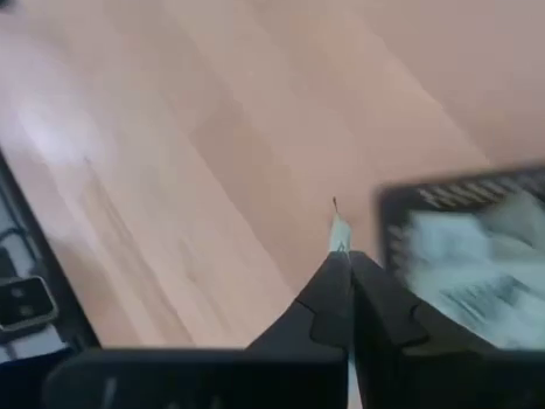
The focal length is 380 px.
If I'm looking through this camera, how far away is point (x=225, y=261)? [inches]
10.7 in
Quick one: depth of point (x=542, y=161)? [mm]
178 mm
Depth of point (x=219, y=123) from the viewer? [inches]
10.6 in
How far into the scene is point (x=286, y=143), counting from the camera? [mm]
246 mm
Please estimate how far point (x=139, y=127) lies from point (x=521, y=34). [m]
0.263 m
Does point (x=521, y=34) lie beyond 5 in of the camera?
yes
